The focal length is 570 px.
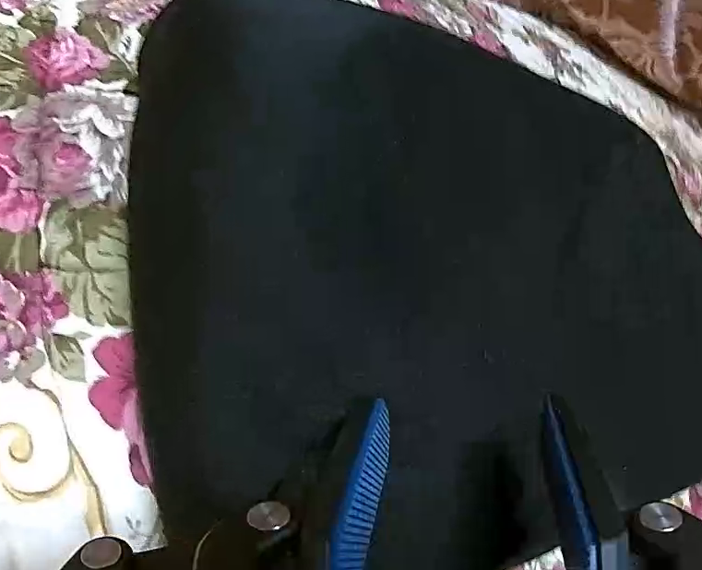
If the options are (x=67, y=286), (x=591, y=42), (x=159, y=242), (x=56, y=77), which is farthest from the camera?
(x=591, y=42)

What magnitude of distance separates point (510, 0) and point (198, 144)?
0.61 m

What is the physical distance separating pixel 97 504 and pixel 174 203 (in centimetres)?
9.2

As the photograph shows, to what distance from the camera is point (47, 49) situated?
24.4cm

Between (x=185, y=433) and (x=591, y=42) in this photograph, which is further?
(x=591, y=42)

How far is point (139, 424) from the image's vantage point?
170mm

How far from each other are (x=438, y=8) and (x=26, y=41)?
38.0cm

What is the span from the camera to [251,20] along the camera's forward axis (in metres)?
0.19

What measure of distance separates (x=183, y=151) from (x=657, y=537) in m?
0.16

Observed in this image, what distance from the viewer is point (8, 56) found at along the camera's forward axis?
228mm

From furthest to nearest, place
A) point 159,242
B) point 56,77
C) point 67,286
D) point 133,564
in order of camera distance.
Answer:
point 56,77, point 67,286, point 159,242, point 133,564

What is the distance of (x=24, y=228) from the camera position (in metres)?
0.19

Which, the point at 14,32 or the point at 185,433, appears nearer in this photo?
the point at 185,433

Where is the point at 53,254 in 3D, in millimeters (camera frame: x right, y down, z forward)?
(-112, -10, 191)

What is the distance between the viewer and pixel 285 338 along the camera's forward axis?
0.15 meters

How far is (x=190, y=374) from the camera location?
0.14 meters

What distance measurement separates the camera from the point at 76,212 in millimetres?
204

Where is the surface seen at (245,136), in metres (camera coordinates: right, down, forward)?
(-0.034, -0.045, 0.170)

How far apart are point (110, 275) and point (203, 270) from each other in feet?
0.22

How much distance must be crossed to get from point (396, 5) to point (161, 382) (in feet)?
1.34

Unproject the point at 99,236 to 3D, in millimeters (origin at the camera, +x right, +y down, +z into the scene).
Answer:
(-98, -17, 203)

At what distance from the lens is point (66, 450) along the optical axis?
153 millimetres

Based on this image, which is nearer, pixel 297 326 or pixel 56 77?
pixel 297 326
